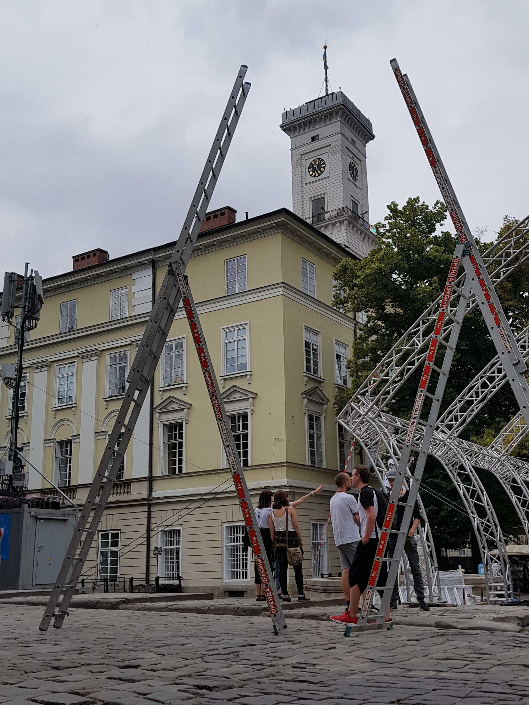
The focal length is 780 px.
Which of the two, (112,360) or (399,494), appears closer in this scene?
(399,494)

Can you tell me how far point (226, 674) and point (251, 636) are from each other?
8.35 ft

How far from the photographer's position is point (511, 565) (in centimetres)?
1819

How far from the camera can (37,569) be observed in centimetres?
2047

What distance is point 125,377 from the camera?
124ft

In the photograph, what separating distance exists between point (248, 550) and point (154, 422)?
25.0ft

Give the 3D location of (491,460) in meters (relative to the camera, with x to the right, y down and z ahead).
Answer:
(5.99, 2.87, 20.33)

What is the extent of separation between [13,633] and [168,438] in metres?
26.2

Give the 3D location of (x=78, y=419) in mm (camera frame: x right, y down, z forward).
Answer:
(-8812, 3192, 37498)

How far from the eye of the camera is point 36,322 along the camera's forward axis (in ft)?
109

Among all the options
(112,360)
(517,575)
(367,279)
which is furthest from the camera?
(112,360)

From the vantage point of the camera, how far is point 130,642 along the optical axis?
7390 mm

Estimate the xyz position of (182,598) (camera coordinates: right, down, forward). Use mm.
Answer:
(-1505, 4505, 14339)

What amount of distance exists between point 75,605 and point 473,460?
11.7 meters

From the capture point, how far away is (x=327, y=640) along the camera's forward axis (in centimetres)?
756

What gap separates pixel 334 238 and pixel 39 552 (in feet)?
120

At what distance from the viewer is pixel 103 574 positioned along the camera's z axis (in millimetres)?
34319

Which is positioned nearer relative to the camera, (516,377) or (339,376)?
(516,377)

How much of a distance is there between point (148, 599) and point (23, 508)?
8070mm

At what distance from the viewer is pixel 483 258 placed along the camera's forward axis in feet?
47.0

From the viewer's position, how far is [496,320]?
8.46 metres

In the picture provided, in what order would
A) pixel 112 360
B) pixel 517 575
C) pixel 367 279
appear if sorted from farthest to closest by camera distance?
pixel 112 360 > pixel 367 279 > pixel 517 575

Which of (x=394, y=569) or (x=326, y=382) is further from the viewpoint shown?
(x=326, y=382)
